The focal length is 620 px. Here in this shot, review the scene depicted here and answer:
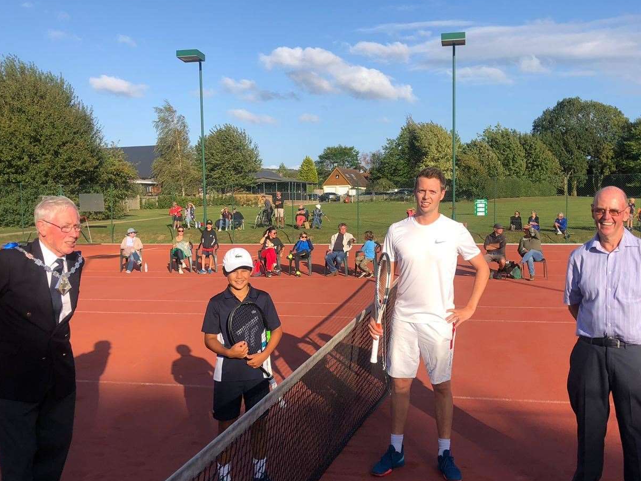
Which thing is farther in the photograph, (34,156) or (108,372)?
(34,156)

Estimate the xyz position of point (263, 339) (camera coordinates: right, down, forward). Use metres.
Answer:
(-0.38, 0.67, 4.18)

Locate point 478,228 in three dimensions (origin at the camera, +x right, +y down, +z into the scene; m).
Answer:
(8.24, -0.63, 32.13)

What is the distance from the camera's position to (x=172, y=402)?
6.22 m

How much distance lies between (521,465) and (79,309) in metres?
9.54

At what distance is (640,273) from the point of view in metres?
3.49

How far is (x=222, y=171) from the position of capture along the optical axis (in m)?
72.0

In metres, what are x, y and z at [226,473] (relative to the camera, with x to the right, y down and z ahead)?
(-0.57, 1.41, 3.75)

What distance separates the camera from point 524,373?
7.00 meters

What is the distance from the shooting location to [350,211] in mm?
42344

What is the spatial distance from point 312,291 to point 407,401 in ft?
32.7

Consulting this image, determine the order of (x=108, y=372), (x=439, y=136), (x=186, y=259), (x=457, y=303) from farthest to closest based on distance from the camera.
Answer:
(x=439, y=136), (x=186, y=259), (x=457, y=303), (x=108, y=372)

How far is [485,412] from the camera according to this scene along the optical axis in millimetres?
5714

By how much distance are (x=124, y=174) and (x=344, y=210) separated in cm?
1670

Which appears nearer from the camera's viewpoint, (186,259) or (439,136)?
(186,259)

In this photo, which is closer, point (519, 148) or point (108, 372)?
point (108, 372)

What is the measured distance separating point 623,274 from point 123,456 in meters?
3.87

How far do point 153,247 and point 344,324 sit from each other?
1852 cm

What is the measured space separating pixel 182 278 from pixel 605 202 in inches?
579

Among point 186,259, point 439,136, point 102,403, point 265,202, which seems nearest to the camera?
point 102,403

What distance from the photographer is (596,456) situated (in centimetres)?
363

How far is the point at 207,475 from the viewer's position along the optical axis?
422 cm

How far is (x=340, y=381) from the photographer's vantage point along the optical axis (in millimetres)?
5792
